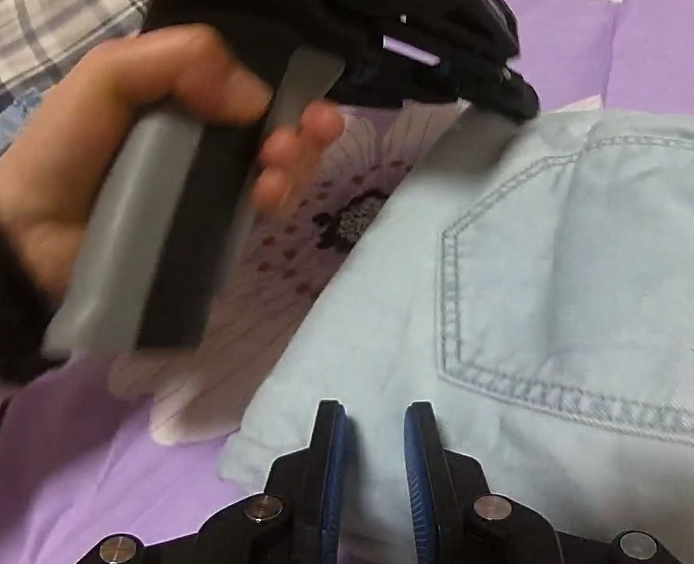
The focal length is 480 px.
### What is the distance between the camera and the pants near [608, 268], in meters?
~0.115 meters

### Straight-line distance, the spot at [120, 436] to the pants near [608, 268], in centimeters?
~17.7 centimeters

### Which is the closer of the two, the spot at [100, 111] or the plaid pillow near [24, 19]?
the spot at [100, 111]

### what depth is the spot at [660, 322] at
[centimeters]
~9.8 centimeters

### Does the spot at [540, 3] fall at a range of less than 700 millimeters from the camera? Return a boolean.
true

